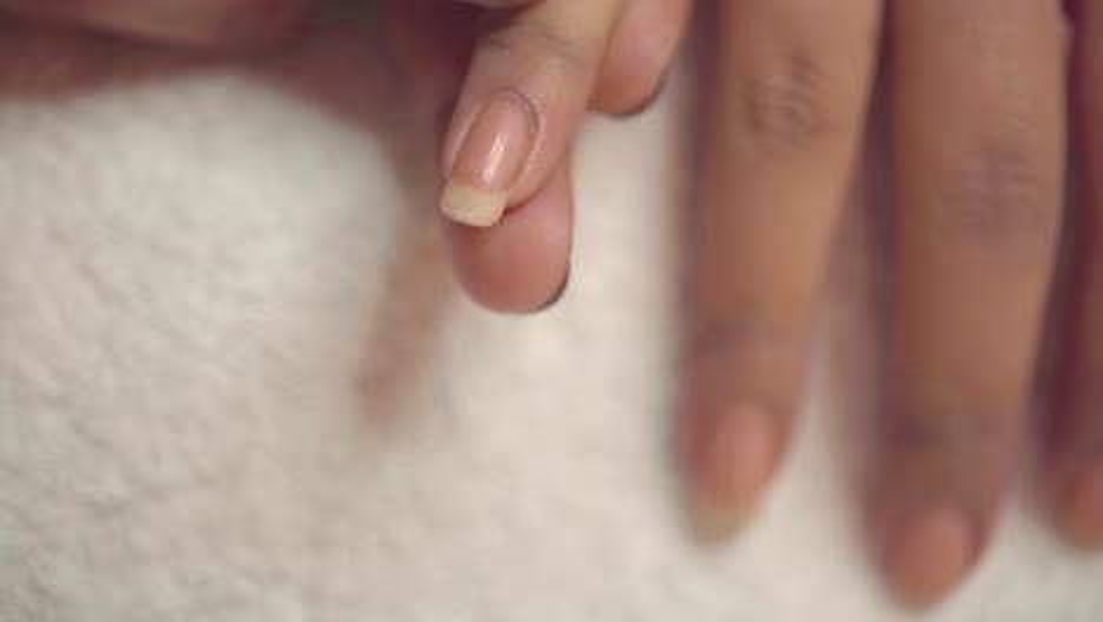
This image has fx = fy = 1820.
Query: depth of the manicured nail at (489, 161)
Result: Approximately 7 in.
